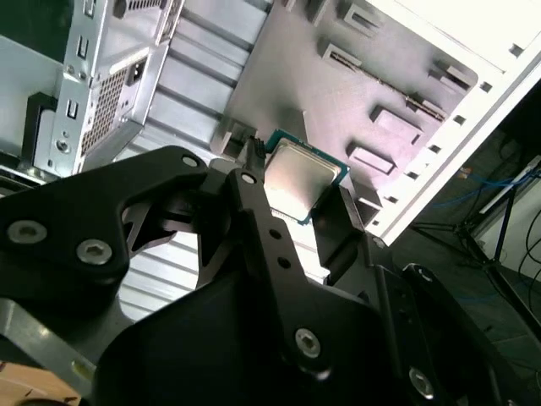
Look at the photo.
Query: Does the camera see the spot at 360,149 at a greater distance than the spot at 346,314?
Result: Yes.
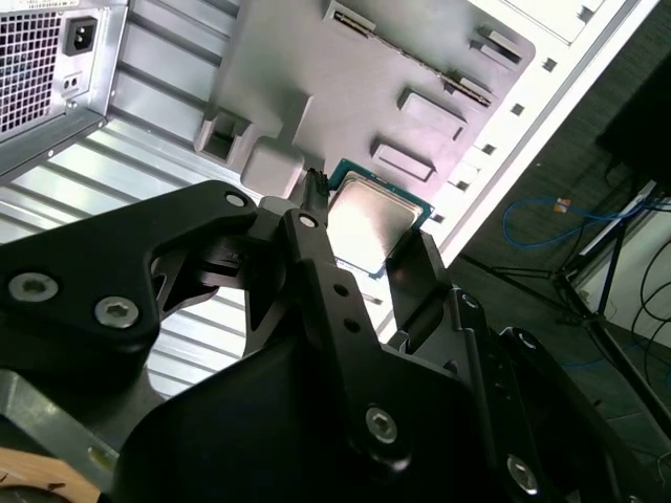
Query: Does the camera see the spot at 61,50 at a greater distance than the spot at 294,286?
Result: Yes.
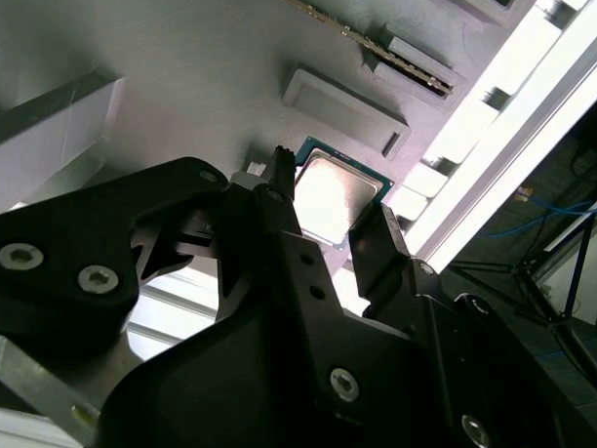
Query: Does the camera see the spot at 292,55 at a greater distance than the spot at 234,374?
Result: Yes.
